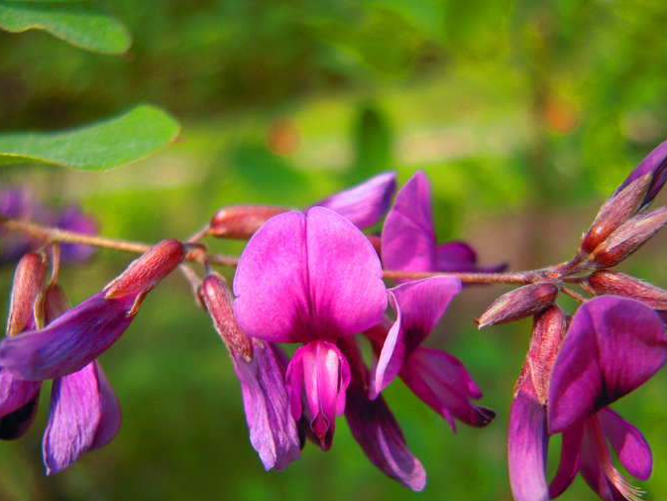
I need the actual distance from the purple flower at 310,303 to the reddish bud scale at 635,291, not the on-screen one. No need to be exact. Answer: approx. 18 millimeters
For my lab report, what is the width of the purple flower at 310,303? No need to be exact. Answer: approx. 9 millimeters
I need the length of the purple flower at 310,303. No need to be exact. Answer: approx. 13 millimeters
